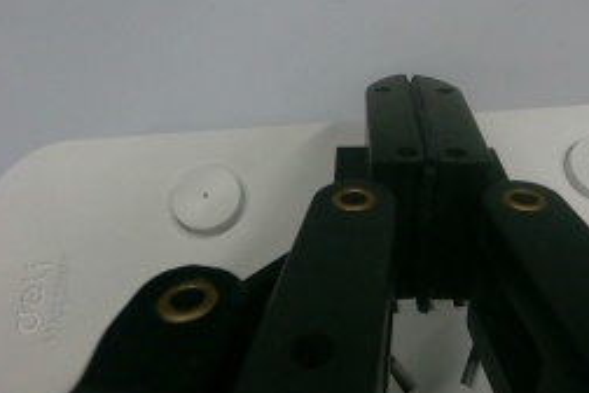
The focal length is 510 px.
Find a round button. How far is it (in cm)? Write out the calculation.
Position in the image: (206, 197)
Opposite edges: (171, 200), (241, 200)
Apparent span = 241 - 171 = 70 px
True span ~ 1.4 cm
Depth = focal length * true span / apparent span = 510 * 1.4 / 70 = 10.2 cm
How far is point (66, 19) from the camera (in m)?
0.166
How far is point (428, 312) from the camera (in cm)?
8.8
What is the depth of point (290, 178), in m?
0.108
